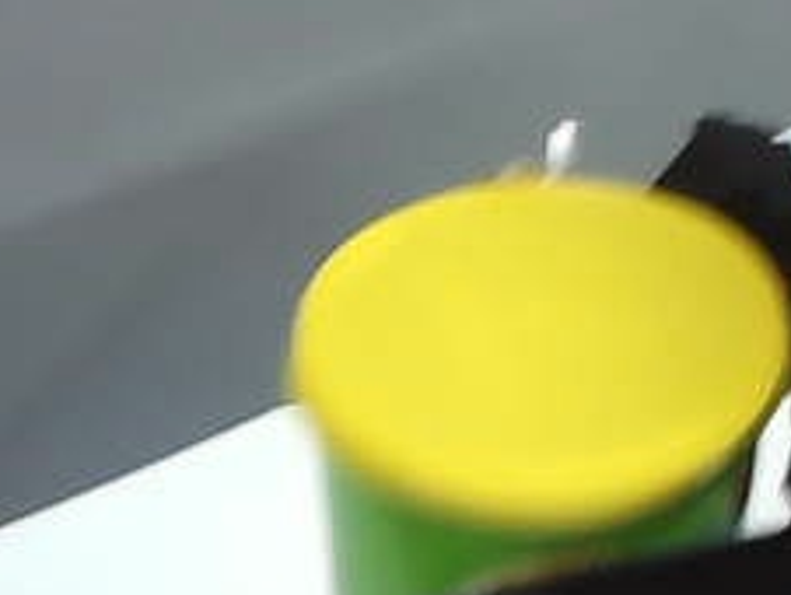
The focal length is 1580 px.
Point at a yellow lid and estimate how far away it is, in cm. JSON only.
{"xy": [537, 355], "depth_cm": 21.8}
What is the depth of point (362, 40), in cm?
95.0
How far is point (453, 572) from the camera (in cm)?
21.7
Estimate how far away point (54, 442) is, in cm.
104.9
